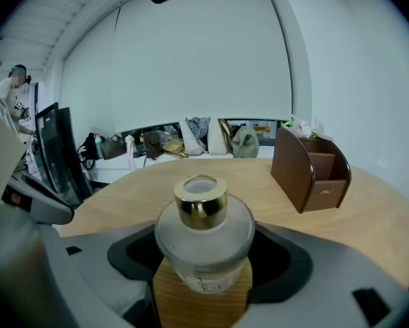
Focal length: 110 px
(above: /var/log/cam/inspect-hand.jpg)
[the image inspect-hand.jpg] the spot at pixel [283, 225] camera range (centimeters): 12.7
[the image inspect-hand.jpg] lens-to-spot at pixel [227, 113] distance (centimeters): 80.4
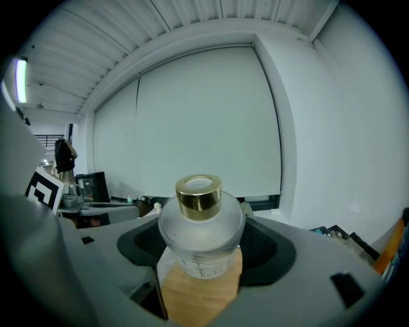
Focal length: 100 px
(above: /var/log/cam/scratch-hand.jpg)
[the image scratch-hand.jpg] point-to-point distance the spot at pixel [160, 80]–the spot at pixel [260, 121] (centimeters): 140.3
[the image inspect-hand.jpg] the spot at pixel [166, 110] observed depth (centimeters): 86.1
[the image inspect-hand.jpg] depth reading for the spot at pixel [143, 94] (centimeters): 83.2
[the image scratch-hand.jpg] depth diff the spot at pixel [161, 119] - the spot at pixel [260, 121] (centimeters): 20.9
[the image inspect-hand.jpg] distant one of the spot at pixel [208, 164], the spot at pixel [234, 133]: spot at pixel [234, 133]
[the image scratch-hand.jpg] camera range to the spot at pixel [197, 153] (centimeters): 101.2
